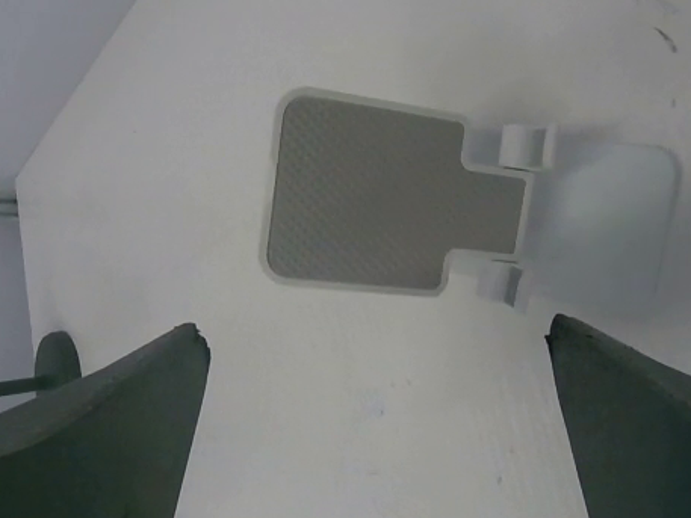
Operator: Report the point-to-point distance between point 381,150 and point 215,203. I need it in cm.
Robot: 27.7 centimeters
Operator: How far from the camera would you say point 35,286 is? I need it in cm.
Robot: 78.8 centimeters
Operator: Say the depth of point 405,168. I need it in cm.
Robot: 20.1 centimeters
